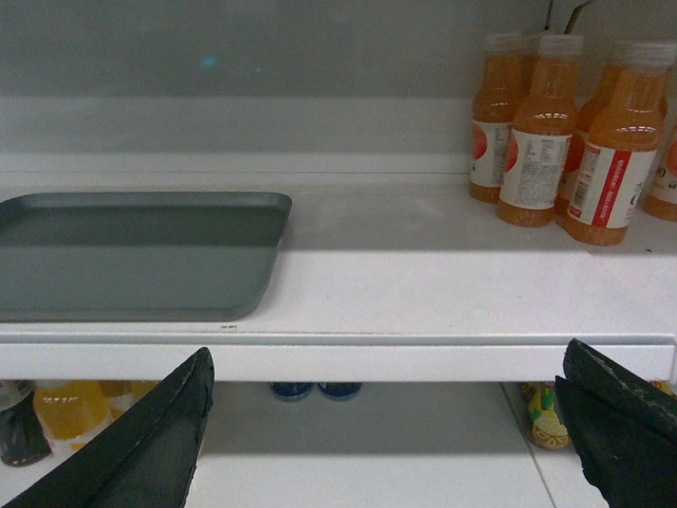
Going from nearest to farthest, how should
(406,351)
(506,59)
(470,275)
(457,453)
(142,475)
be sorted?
(142,475) → (406,351) → (470,275) → (506,59) → (457,453)

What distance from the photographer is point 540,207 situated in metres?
0.480

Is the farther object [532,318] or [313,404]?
[313,404]

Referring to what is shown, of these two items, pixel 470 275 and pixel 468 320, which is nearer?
pixel 468 320

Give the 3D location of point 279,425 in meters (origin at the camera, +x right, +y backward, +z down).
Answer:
(-0.096, -0.610, 0.238)

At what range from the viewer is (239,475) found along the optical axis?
54.4 centimetres

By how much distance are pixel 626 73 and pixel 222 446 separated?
0.646 meters

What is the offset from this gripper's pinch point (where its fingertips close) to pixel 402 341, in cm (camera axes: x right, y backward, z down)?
(3.4, -22.5, 3.9)

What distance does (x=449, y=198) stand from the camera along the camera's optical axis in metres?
0.576

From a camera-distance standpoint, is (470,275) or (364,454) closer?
(470,275)

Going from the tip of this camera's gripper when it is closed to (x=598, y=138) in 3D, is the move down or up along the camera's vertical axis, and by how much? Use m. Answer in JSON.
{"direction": "up", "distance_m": 0.149}

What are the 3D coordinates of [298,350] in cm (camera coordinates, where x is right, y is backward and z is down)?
(-3.5, -31.6, 6.7)

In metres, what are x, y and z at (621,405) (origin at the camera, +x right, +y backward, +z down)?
(0.052, -0.079, 0.027)

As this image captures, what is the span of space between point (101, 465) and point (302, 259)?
1.203ft

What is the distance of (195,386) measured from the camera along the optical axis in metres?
0.086

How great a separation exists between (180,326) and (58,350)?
0.089 metres

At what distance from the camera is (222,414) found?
62.6cm

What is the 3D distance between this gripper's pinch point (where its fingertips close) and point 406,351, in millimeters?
224

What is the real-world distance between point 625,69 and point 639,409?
44.6cm

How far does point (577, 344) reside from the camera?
0.314ft

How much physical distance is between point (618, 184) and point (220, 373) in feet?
1.376

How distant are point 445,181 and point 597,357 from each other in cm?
55.3

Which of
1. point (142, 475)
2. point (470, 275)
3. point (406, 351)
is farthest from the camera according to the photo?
point (470, 275)

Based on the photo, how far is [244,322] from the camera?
33.8 centimetres

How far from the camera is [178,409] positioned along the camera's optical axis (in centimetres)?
7.9

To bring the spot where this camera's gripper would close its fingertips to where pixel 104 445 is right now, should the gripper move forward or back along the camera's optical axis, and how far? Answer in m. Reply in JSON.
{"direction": "back", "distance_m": 0.033}

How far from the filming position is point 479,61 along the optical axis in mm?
542
